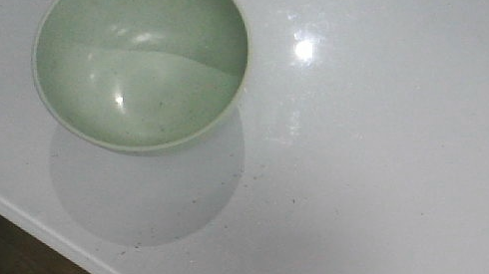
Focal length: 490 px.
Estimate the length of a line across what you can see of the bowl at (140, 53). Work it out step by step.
Physical size ≈ 12.8 cm
Edges: (33, 62), (246, 62)
Size in pixels = 246 − 33 = 213 px
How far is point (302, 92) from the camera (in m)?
0.37
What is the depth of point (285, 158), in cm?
35.1
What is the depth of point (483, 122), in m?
0.36
